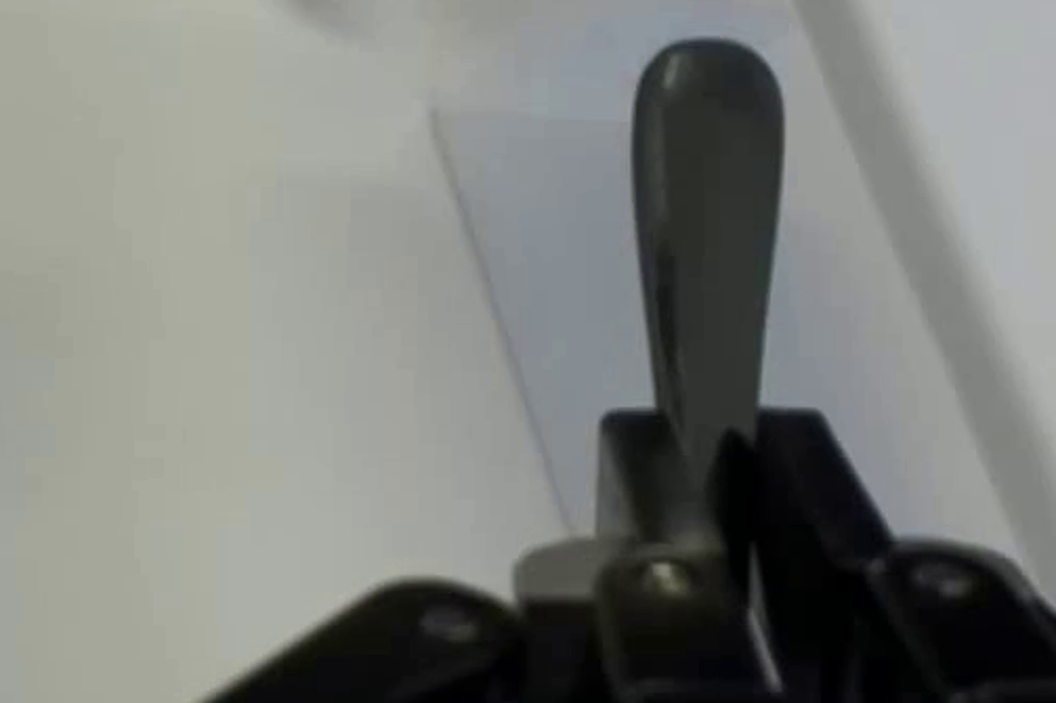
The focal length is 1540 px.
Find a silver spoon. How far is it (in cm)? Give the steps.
Position in the image: (712, 175)
Opposite edges: (641, 266), (773, 266)
Apparent size = 773 - 641 = 132 px
Real size: about 1.5 cm
Distance from the camera = focal length * real size / apparent size = 1540 * 1.5 / 132 = 17.5 cm
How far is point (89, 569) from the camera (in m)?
0.269
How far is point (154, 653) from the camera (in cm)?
27.2
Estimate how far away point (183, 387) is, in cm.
30.0
